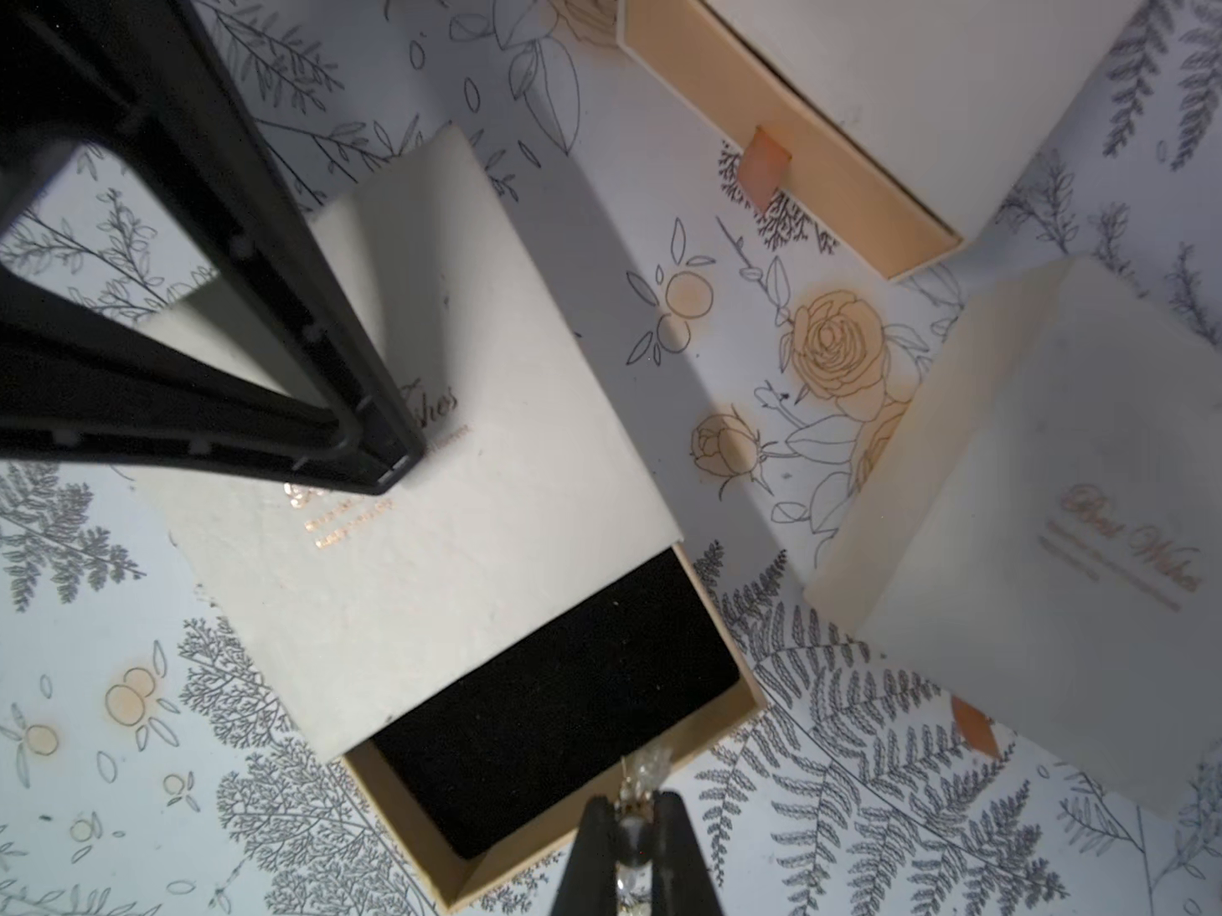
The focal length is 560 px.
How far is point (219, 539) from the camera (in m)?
0.12
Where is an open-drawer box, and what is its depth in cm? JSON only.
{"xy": [482, 633], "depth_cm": 12.1}
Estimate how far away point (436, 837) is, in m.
0.14
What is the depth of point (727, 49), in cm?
11.6
